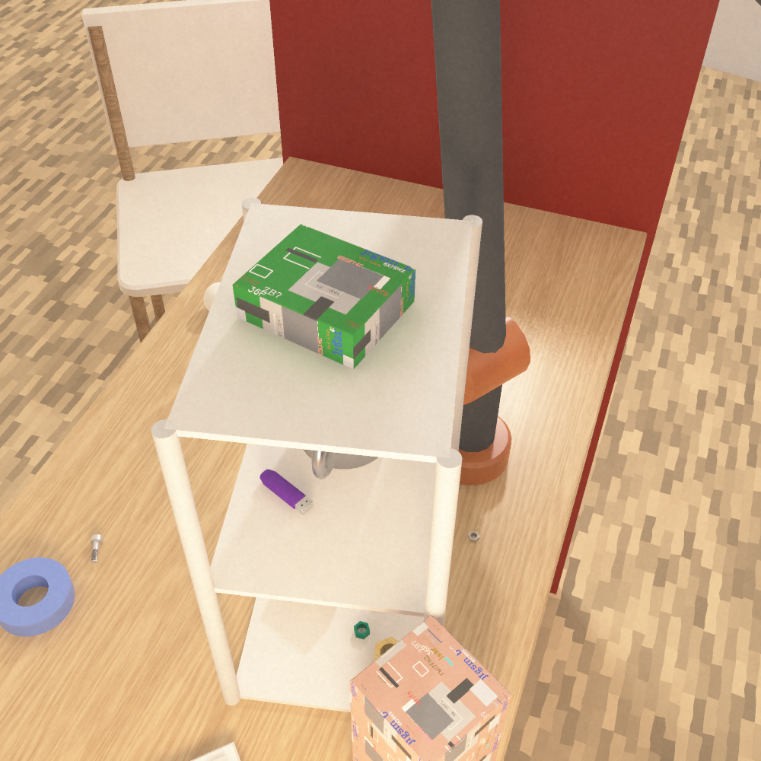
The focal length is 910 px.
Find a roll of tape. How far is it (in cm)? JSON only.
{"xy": [42, 610], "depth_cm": 80.2}
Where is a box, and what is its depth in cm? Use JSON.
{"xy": [325, 294], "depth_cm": 55.5}
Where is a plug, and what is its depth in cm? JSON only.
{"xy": [286, 491], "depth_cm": 68.7}
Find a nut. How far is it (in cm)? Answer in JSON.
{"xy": [361, 625], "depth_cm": 80.5}
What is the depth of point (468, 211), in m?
0.728
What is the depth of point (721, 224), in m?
2.755
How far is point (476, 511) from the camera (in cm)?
90.1
